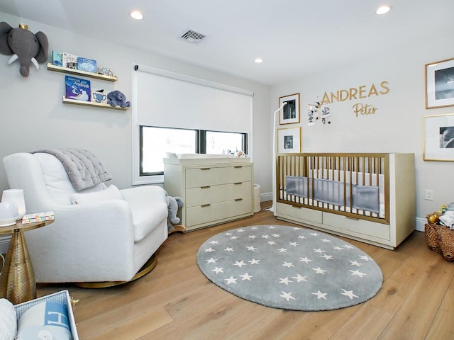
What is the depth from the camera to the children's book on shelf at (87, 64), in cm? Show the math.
Edges: (76, 63), (97, 66)
Real span across the line of sight ≈ 21.1 cm
Apparent span = √((97 − 76)² + (66 − 63)²) = 21 px
Focal length ≈ 240 px
Depth = focal length × real span ÷ apparent span = 240 × 21.1 ÷ 21 = 241.1 cm
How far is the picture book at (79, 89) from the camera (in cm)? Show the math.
Edges: (64, 88), (90, 88)
Real span across the line of sight ≈ 26.4 cm
Apparent span = 90 − 64 = 26 px
Depth = focal length × real span ÷ apparent span = 240 × 26.4 ÷ 26 = 243.7 cm
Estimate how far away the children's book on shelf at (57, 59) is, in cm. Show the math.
Edges: (57, 51), (57, 66)
Real span across the line of sight ≈ 14.2 cm
Apparent span = 66 − 51 = 15 px
Depth = focal length × real span ÷ apparent span = 240 × 14.2 ÷ 15 = 227.2 cm
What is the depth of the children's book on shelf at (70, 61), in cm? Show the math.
Edges: (69, 53), (69, 68)
Real span across the line of sight ≈ 14.6 cm
Apparent span = 68 − 53 = 15 px
Depth = focal length × real span ÷ apparent span = 240 × 14.6 ÷ 15 = 233.6 cm
